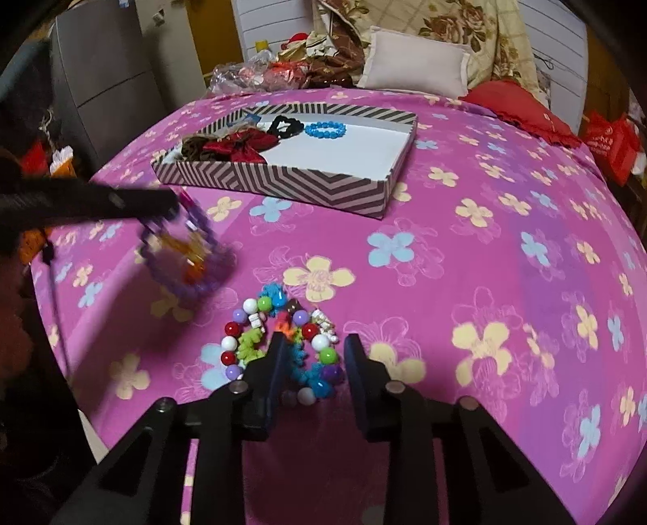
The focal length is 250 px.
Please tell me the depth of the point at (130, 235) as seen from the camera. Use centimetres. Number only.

24.0

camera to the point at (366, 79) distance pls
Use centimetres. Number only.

69.1

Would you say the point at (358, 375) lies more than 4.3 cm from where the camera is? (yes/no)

yes

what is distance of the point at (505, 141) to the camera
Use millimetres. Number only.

312

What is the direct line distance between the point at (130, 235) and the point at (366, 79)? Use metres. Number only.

0.923

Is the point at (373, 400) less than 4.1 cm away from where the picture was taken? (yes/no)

no

